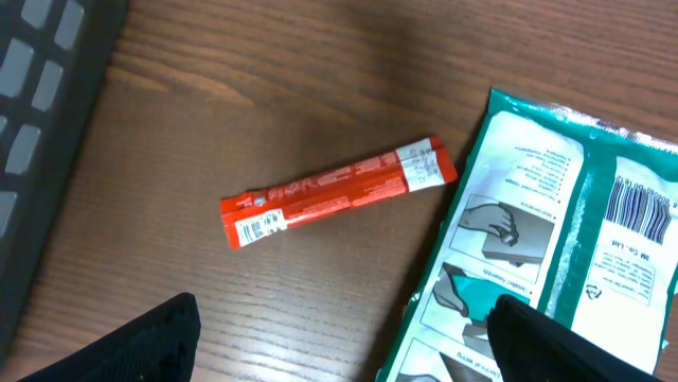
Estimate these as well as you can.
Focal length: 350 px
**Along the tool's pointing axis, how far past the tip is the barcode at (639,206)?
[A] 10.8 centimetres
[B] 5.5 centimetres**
A

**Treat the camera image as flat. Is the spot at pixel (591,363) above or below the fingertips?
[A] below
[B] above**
A

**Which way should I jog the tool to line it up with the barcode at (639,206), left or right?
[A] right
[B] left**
A

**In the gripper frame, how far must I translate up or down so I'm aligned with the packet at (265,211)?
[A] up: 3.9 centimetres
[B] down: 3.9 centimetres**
B

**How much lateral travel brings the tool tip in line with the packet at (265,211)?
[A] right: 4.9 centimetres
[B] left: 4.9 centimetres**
B

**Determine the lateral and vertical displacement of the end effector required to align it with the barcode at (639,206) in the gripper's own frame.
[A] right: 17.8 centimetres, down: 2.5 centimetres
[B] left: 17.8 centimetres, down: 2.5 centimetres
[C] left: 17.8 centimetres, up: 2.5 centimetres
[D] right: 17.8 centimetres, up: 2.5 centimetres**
A

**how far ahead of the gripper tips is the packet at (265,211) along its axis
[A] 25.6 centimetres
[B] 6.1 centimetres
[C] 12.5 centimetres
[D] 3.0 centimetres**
C

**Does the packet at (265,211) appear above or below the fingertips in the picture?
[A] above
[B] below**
A

